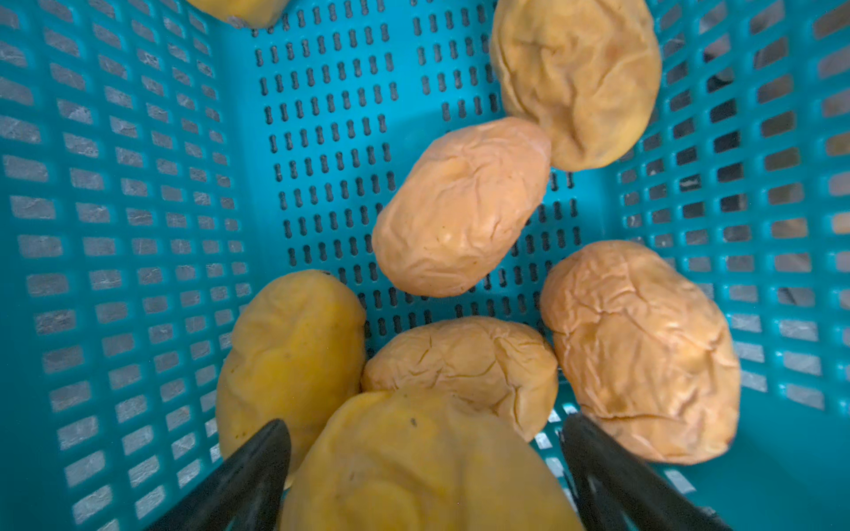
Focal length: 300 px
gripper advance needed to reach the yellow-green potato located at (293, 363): 2.3 cm.
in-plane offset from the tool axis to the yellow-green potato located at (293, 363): Left: 4.9 cm; up: 0.7 cm.
